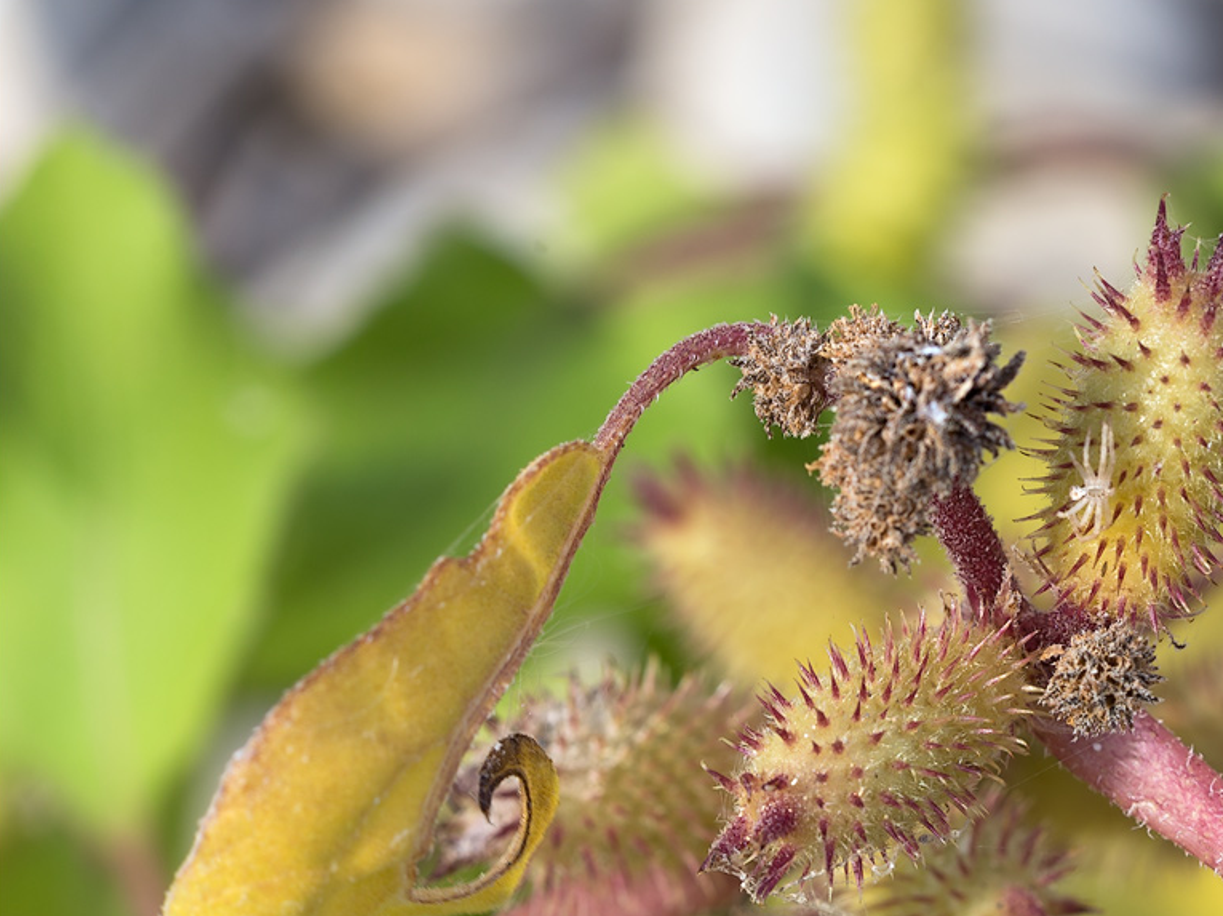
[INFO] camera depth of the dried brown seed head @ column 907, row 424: 139 mm
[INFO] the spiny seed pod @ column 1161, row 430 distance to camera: 145 mm
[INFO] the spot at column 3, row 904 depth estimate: 237 mm
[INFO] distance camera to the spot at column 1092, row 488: 145 mm
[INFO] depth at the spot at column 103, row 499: 250 mm
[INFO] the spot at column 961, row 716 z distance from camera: 145 mm
